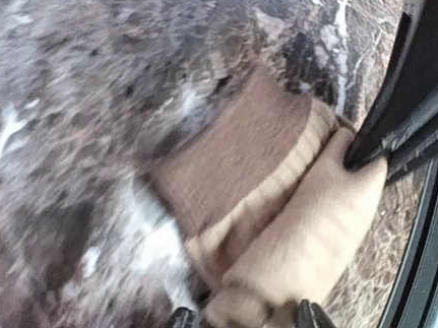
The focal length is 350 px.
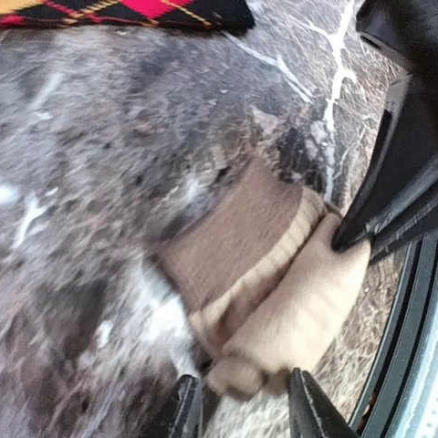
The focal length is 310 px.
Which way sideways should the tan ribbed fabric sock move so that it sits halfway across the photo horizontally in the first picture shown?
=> Left.
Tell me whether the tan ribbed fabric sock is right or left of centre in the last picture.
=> Right.
